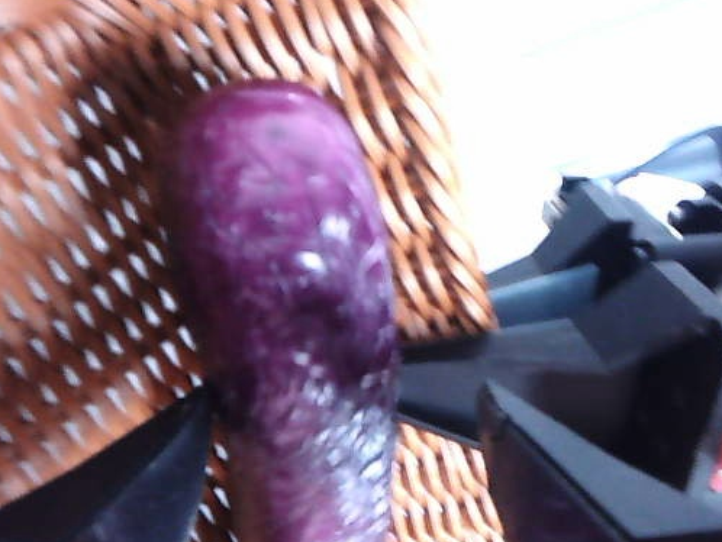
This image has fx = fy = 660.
Q1. Please estimate how far the small dark purple eggplant seen at x=299, y=402 lies from the spot at x=174, y=522.
a. 6 centimeters
b. 3 centimeters
A1. b. 3 centimeters

Q2. Tell me which of the spot at x=10, y=125 and the small dark purple eggplant seen at x=299, y=402 is more distant from the lens.
a. the spot at x=10, y=125
b. the small dark purple eggplant seen at x=299, y=402
A2. a. the spot at x=10, y=125

Q3. Next: the spot at x=9, y=77 or the spot at x=174, y=522, which is closer to the camera?
a. the spot at x=174, y=522
b. the spot at x=9, y=77
A3. a. the spot at x=174, y=522

Q4. Can you tell how far the spot at x=714, y=476 is from the camera?
a. 13 centimeters
b. 8 centimeters
c. 22 centimeters
A4. a. 13 centimeters

